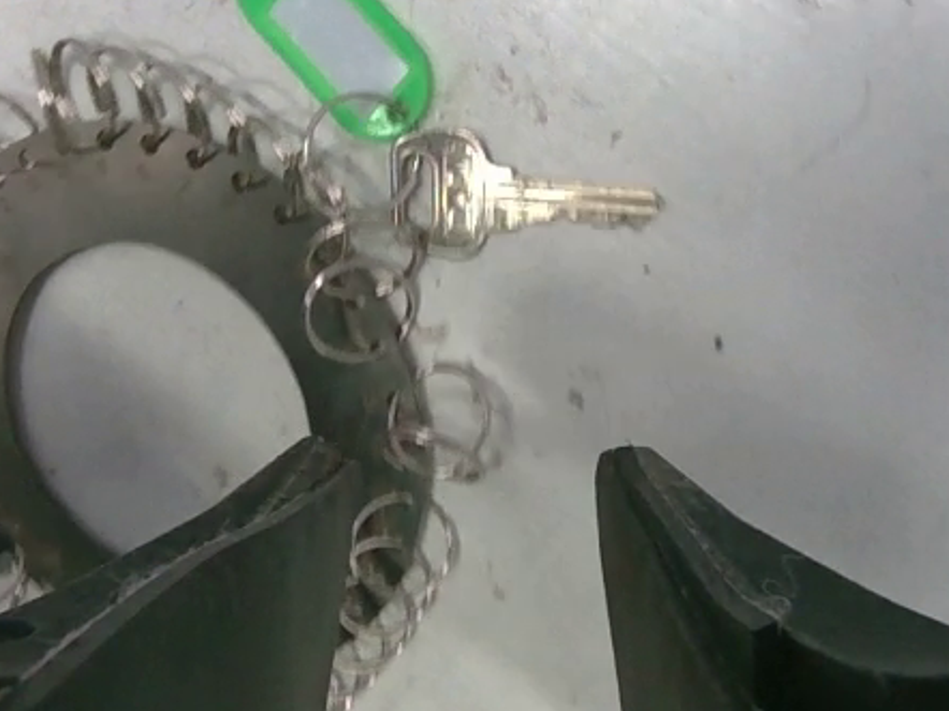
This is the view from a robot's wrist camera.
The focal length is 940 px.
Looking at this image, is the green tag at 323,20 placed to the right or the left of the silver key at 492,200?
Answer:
left
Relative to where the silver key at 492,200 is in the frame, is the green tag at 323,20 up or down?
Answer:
up
